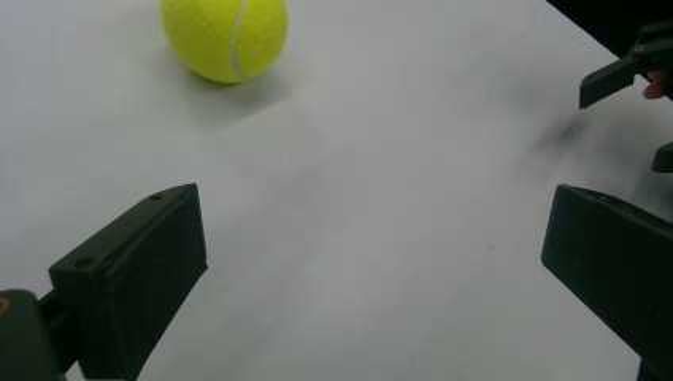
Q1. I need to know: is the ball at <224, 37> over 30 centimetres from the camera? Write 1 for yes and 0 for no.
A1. 0

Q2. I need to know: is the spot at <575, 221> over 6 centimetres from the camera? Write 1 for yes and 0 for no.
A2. 1

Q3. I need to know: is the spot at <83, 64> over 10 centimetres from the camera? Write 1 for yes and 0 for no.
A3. 1

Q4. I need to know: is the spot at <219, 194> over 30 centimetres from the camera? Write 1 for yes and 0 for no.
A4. 0

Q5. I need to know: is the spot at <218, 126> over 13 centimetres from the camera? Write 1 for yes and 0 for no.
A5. 1

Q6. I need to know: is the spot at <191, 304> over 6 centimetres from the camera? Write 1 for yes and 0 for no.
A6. 1

